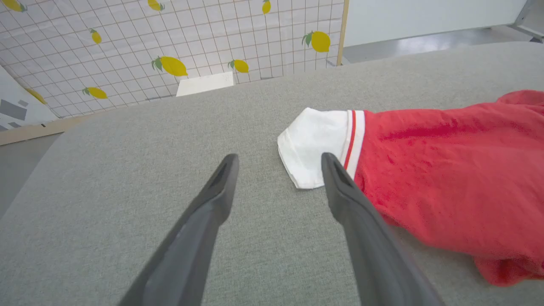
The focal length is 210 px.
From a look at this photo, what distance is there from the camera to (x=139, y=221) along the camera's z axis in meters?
0.212

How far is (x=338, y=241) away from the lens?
180 mm

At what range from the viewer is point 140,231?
0.672 feet

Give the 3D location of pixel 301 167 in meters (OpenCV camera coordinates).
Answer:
(0.032, 0.024, 0.219)

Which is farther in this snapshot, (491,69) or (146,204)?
(491,69)

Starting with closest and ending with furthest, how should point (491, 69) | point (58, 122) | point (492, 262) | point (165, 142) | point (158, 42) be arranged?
point (492, 262) → point (165, 142) → point (491, 69) → point (158, 42) → point (58, 122)

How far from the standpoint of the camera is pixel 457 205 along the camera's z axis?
151 mm

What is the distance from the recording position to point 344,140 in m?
0.216

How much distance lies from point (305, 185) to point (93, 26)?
894 mm

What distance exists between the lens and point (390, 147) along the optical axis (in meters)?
0.211

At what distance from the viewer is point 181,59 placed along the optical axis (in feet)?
2.625

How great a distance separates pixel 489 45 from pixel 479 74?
175 millimetres

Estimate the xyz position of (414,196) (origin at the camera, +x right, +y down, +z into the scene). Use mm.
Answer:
(121, 44, 172)

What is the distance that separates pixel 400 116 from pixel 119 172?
0.345 m

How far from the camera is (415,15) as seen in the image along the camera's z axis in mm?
1024

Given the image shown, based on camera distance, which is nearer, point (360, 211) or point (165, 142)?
point (360, 211)

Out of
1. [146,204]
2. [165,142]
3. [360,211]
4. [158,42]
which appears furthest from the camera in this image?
[158,42]

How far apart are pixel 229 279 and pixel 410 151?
209mm

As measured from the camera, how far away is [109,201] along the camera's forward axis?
0.766 feet

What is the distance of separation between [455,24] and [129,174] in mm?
1622

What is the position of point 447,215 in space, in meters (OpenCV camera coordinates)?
(0.132, 0.053, 0.150)

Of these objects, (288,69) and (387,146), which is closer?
(387,146)

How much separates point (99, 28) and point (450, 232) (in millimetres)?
997
